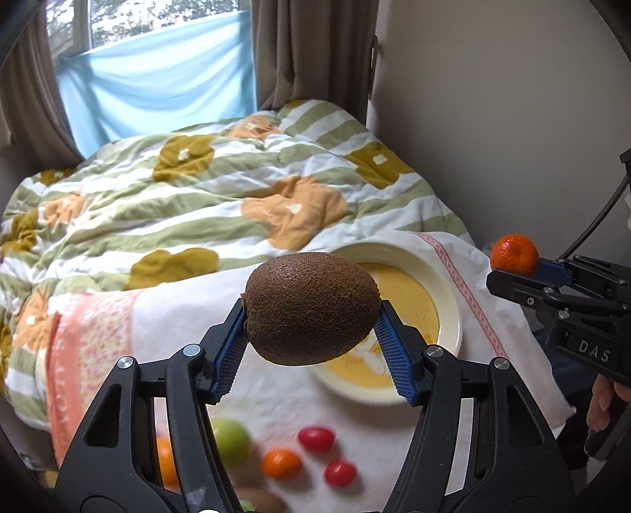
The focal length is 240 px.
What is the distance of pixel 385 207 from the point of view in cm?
65.5

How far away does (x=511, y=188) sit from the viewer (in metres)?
0.583

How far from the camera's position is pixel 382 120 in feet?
3.693

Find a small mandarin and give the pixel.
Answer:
(282, 464)

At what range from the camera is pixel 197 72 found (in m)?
0.932

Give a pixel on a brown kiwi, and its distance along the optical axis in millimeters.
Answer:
(310,308), 85 millimeters

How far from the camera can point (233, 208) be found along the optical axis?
2.019 ft

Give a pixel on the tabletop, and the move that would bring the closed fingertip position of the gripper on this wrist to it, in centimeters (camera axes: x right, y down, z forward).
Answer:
(276, 399), offset (-3.8, 12.5, 7.6)

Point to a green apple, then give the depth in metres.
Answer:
(233,440), 0.143 metres

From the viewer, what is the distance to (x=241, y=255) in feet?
1.743

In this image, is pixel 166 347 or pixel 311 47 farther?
pixel 311 47

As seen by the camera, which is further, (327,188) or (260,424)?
(327,188)

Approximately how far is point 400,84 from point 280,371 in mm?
1189

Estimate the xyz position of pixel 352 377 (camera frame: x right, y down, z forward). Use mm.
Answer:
(39, 140, 220)

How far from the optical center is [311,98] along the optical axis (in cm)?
100.4

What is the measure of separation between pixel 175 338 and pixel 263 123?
0.959 metres

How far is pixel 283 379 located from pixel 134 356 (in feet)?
0.611

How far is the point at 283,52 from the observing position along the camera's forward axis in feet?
2.594

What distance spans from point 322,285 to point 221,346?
0.043 meters

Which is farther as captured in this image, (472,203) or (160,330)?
(472,203)

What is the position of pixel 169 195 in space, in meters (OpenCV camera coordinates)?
(-0.435, -0.137, 0.627)
